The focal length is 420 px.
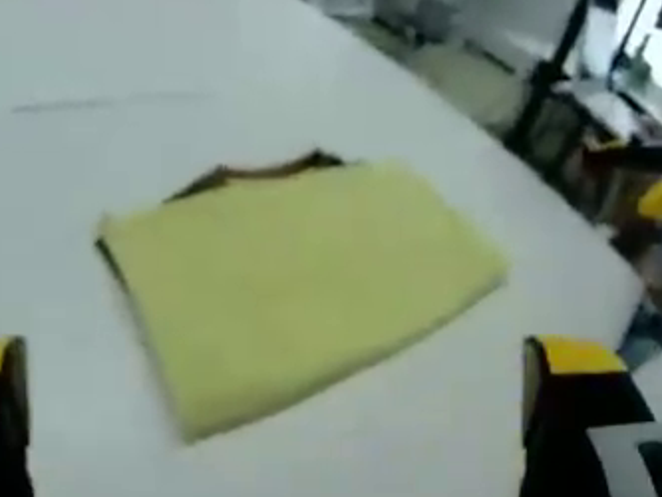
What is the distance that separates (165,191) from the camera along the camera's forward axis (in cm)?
37.1

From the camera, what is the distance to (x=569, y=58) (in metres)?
0.74

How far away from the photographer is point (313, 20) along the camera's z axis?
2.949 feet

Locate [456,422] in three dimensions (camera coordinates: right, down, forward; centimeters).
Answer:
(10.1, 14.1, 30.8)

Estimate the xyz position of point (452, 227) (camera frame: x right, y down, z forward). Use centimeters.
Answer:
(14.0, -2.0, 47.7)

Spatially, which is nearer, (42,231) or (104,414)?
(104,414)

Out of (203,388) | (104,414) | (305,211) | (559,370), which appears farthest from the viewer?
(305,211)

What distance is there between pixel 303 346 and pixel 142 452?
0.14m

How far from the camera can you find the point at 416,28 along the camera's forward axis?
3197 millimetres

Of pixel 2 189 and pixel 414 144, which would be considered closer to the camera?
pixel 2 189

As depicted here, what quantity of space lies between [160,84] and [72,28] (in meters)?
0.24

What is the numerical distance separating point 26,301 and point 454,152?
0.59 meters

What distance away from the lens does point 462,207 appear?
0.52m

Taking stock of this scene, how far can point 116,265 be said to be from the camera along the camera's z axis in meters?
0.30

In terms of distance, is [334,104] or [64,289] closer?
[64,289]

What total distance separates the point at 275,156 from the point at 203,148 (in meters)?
0.08

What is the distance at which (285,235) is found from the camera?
377 millimetres

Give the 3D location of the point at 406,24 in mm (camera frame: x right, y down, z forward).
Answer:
(699, -1862, 3212)

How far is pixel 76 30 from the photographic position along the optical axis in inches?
20.73

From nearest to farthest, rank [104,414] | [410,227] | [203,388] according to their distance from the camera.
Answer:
[104,414]
[203,388]
[410,227]

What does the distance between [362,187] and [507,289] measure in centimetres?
19.9

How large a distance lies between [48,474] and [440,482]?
254mm

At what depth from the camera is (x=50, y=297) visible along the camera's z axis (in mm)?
257
